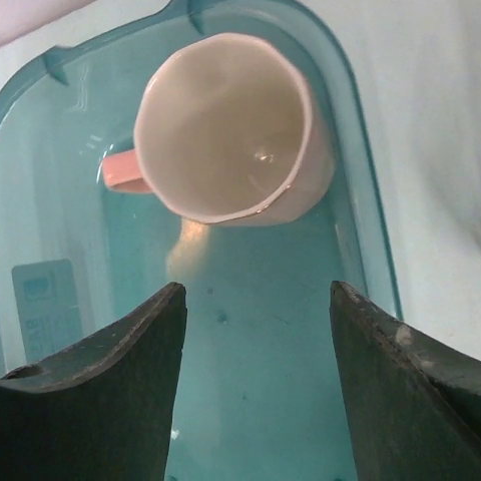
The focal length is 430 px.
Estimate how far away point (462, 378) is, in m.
0.068
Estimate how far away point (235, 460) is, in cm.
30.9
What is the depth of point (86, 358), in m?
0.083
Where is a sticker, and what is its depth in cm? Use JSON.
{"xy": [44, 281], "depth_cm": 30.4}
